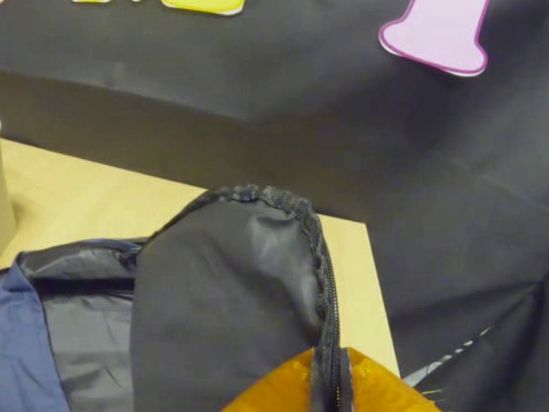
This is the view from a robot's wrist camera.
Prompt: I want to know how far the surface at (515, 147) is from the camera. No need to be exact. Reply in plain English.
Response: The surface at (515, 147) lies at roughly 21 in from the camera.

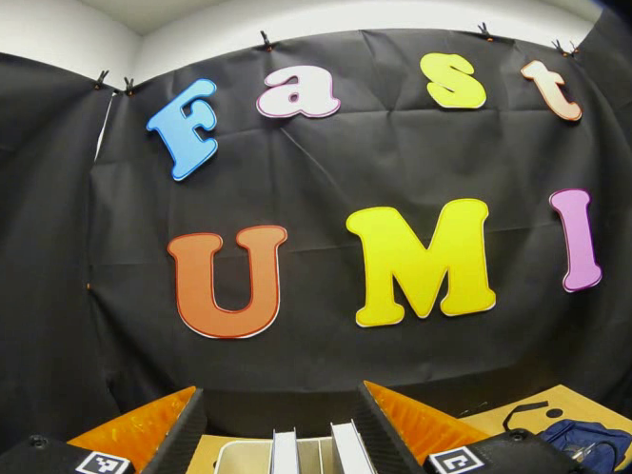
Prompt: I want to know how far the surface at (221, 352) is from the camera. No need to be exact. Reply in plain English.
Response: The surface at (221, 352) lies at roughly 26 in from the camera.

